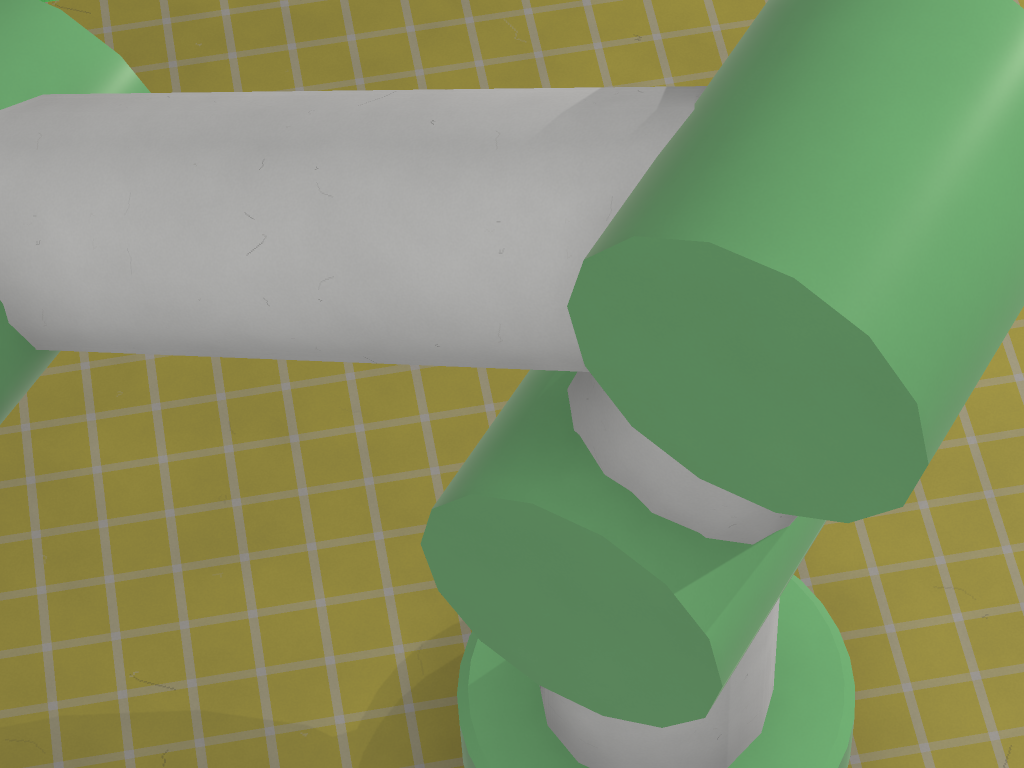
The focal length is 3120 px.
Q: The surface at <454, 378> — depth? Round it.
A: roughly 123 cm
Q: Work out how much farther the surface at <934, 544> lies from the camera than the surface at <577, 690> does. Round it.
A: roughly 17 cm
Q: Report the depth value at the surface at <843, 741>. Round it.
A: roughly 108 cm
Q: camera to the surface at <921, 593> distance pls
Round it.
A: roughly 116 cm
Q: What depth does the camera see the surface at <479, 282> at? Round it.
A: roughly 87 cm
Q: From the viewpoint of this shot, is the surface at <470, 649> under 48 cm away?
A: no
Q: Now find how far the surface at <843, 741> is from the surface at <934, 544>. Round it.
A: roughly 12 cm
